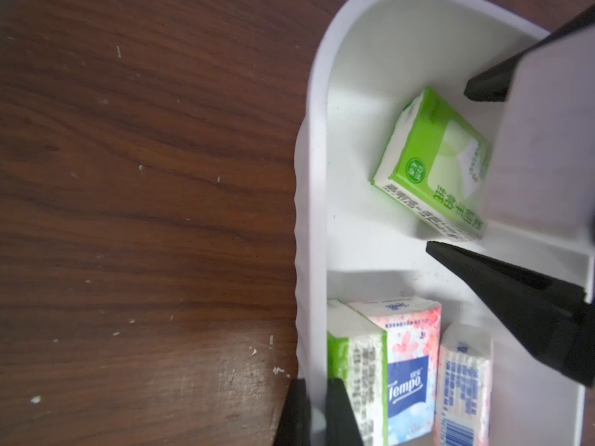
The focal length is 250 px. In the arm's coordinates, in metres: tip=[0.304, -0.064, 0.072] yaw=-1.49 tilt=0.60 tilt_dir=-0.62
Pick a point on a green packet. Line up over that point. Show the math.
Green packet: pixel (430, 174)
Spot straight below the gripper: (287, 330)
Offset right in the image: about 0.068 m
Offset up in the image: about 0.082 m
Image right, in the arm's axes = (cos(yaw), sin(yaw)) = (cos(-1.49), sin(-1.49)) = (0.081, -0.997)
Image up, in the arm's axes = (-sin(yaw), cos(yaw)) = (0.997, 0.081)
Move = offset right * image right + offset up * image up = 0.068 * (0.081, -0.997) + 0.082 * (0.997, 0.081) = (0.087, -0.061) m
Goal = tip + move = (0.304, -0.064) + (0.087, -0.061) = (0.391, -0.125) m
Distance to move = sqrt(0.087^2 + (-0.061)^2) = 0.106 m
Lined up to begin with (within 0.02 m)? 0.106 >= 0.02, so no
